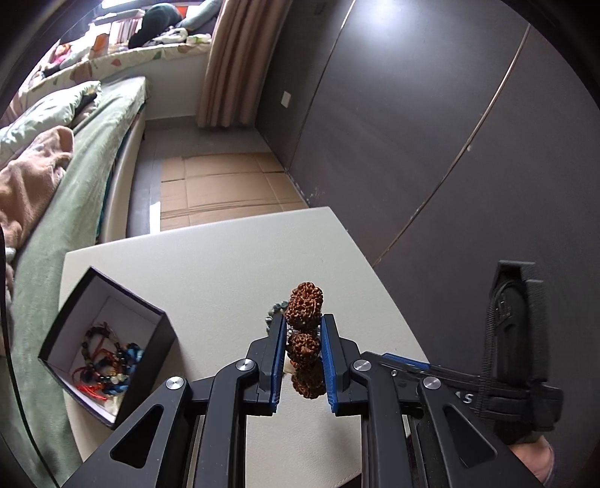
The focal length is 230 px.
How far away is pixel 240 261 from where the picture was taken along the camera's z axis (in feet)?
0.934

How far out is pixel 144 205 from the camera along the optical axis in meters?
0.834

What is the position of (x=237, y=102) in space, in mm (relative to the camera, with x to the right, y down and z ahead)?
(-435, -1084, 1263)

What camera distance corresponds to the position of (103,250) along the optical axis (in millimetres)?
224

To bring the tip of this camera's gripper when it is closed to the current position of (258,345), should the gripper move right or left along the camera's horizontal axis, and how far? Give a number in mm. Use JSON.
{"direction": "left", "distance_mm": 19}

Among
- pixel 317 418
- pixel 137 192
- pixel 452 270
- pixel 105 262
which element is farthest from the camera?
pixel 137 192

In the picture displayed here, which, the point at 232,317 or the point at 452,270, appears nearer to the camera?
the point at 232,317

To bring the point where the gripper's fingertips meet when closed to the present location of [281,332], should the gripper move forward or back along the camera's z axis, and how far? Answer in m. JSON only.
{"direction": "back", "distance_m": 0.022}

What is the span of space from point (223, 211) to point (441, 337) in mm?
947

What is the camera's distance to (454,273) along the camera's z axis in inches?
20.82

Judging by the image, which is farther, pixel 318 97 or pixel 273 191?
pixel 273 191

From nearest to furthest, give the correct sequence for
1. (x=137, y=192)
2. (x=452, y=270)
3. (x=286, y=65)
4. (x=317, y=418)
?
1. (x=317, y=418)
2. (x=452, y=270)
3. (x=137, y=192)
4. (x=286, y=65)

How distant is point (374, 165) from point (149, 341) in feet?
2.542

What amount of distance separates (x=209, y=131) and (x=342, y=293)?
1574mm

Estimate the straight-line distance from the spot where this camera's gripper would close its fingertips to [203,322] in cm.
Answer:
14.5

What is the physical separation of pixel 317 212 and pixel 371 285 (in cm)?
15.2

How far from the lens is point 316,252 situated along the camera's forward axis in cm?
32.8

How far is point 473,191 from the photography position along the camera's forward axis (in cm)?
43.7

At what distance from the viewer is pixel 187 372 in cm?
18.8

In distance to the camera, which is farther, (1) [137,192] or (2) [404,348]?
(1) [137,192]

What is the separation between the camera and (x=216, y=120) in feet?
4.190

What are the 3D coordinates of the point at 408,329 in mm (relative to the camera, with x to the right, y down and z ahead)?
(150, 96, 287)

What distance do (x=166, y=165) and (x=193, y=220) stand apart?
19.38 inches

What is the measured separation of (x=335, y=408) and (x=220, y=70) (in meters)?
1.595

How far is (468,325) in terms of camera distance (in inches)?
19.55

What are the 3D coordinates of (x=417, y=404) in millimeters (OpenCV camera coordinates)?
(42, 52, 64)

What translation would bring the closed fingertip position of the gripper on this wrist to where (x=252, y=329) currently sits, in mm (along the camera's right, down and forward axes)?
(-53, 39, 108)
